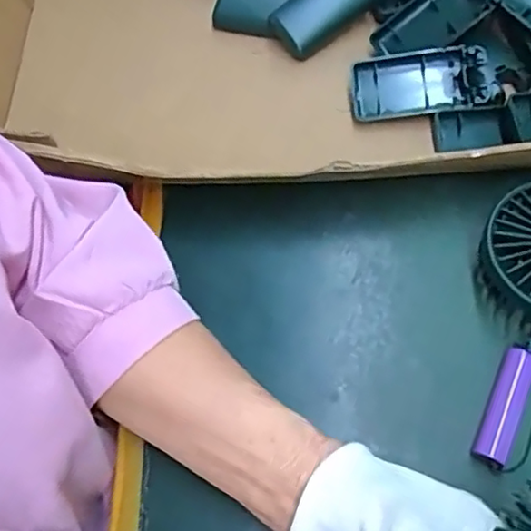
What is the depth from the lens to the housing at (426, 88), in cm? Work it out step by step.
Edge pixels: (351, 94), (494, 71)
Physical span across the line of sight ~ 10.5 cm
Apparent span = sqrt((494 - 351)**2 + (94 - 71)**2) = 145 px
Focal length ~ 620 px
Distance = focal length * physical span / apparent span = 620 * 10.5 / 145 = 44.9 cm
